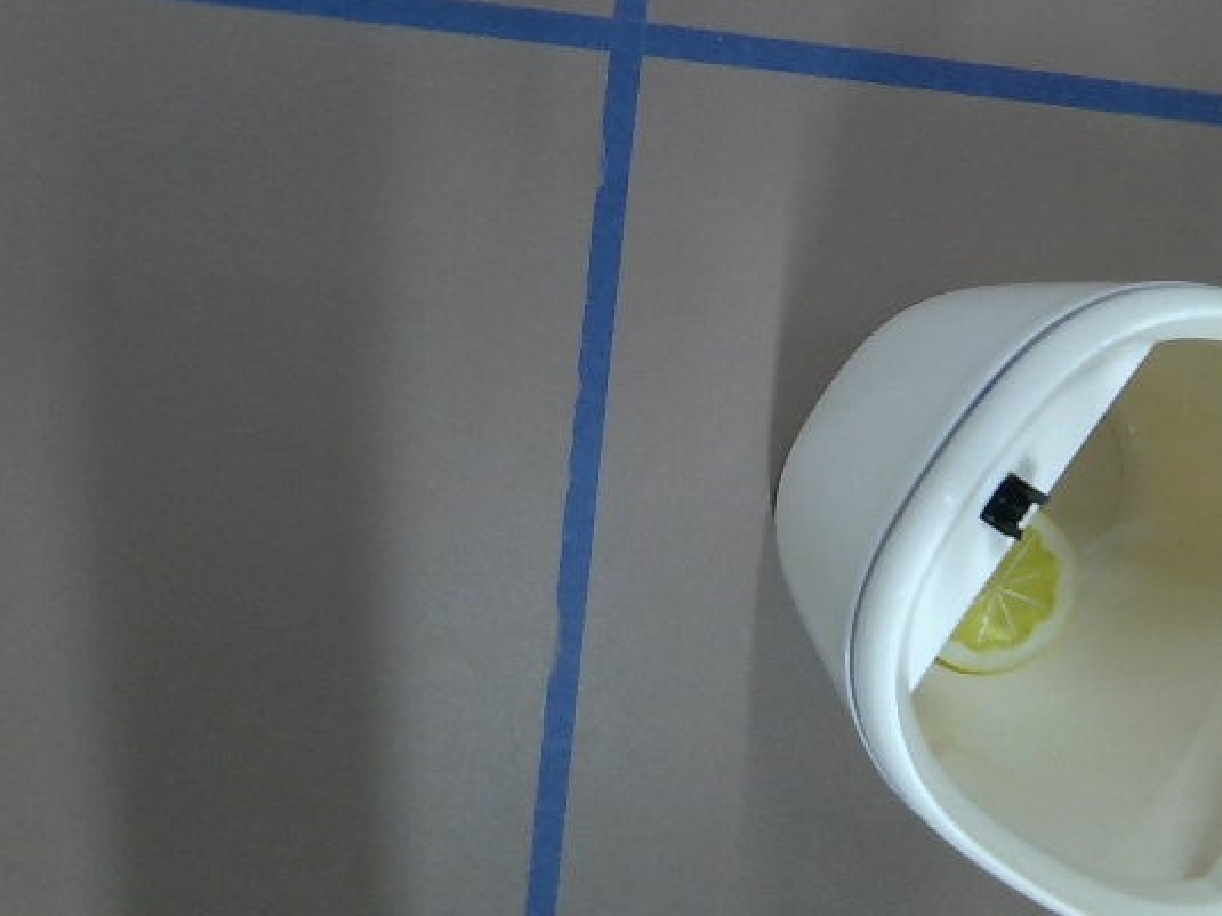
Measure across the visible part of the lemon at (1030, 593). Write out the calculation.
True span ~ 5.1 cm
Opposite edges: (976, 673), (1065, 543)
Apparent span = sqrt((1065 - 976)**2 + (673 - 543)**2) = 158 px
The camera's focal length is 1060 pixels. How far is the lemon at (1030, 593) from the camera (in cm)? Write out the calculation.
Distance = focal length * true span / apparent span = 1060 * 5.1 / 158 = 34.2 cm
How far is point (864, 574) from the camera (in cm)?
22.2
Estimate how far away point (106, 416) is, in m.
0.32
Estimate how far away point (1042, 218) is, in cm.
34.3
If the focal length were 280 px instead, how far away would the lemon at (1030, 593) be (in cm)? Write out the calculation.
Distance = focal length * true span / apparent span = 280 * 5.1 / 158 = 9.0 cm
